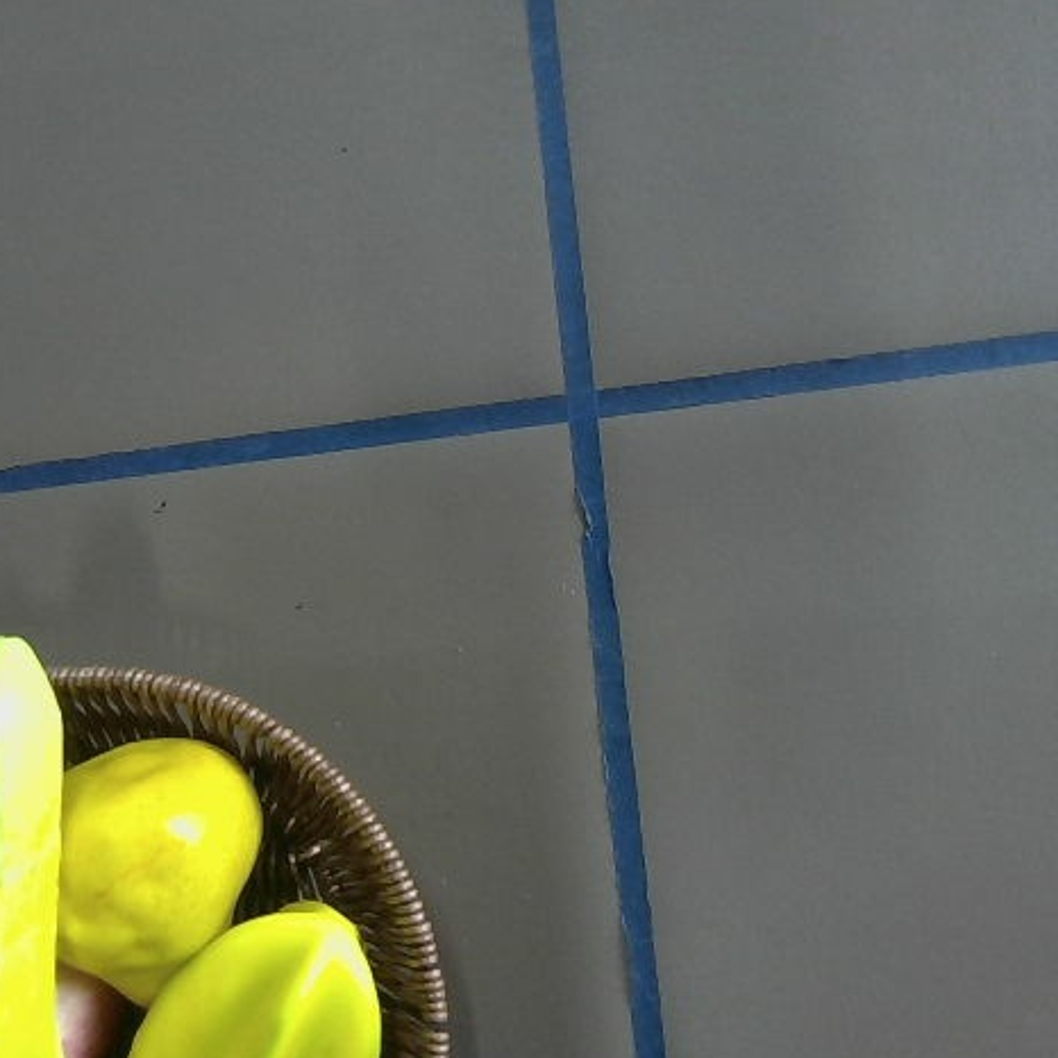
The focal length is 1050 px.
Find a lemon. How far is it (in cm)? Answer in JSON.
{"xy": [162, 813], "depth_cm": 30.8}
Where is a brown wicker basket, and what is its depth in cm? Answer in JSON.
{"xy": [328, 847], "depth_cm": 35.6}
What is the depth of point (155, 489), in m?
0.393
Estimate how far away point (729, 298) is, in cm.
36.6
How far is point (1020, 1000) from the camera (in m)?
0.341
